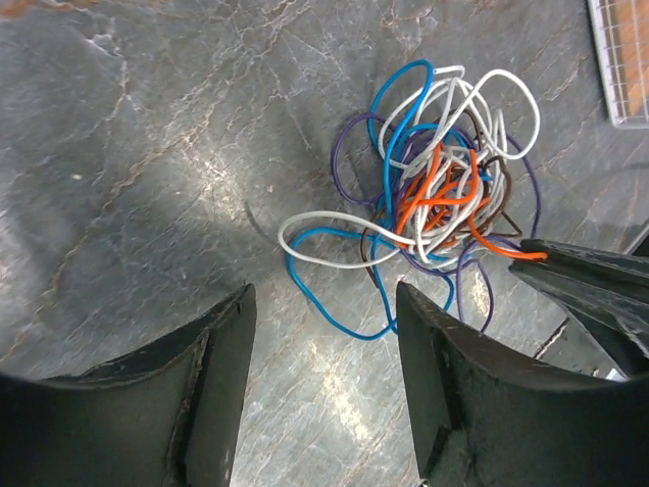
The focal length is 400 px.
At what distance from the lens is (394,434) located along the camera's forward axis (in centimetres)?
22.5

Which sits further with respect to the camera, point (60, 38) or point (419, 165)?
point (419, 165)

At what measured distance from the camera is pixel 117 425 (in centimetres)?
5.3

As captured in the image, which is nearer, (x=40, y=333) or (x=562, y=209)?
(x=40, y=333)

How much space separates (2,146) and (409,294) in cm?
12.4

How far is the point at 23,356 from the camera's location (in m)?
0.120

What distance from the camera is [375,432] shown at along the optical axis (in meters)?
0.215

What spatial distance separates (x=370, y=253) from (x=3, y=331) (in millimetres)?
135

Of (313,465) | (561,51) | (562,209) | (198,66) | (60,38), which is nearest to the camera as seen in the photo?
(60,38)

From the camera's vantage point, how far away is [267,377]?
0.169 m

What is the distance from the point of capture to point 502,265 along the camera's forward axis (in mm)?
248

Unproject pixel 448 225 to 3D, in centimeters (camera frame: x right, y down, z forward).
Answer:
(4.9, -0.7, 15.8)

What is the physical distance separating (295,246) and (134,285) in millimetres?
61

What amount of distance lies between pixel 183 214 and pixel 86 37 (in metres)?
0.057

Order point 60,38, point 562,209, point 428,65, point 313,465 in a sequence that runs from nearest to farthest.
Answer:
point 60,38, point 428,65, point 313,465, point 562,209

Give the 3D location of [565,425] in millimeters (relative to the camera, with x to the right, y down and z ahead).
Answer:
(29, 22, 48)

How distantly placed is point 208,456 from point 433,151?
0.126 m

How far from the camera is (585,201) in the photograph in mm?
289

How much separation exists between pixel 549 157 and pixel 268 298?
8.00 inches

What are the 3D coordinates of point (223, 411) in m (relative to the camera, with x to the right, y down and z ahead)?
(-0.026, 0.044, 0.105)

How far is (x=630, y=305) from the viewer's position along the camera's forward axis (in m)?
0.133

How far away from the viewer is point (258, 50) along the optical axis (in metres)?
0.138

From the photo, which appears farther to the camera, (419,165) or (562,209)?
(562,209)
